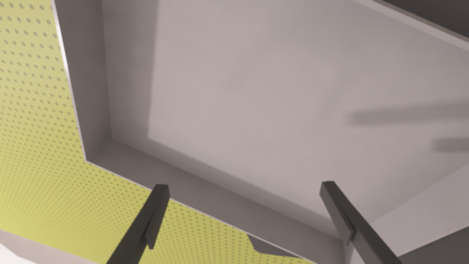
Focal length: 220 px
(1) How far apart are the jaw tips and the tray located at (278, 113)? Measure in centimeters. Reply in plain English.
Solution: Looks like 6.1 centimetres.
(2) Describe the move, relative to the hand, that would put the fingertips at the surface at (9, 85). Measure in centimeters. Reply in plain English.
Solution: That's 24.1 centimetres to the left, 3.0 centimetres up and 13.1 centimetres forward.
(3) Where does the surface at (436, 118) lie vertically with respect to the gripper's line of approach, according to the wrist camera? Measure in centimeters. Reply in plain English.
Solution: Jog 3.9 centimetres up.
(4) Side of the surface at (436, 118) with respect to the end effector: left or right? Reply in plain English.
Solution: right
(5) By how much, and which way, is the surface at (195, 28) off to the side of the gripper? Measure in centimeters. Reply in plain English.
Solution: Best guess: 3.1 centimetres to the left.
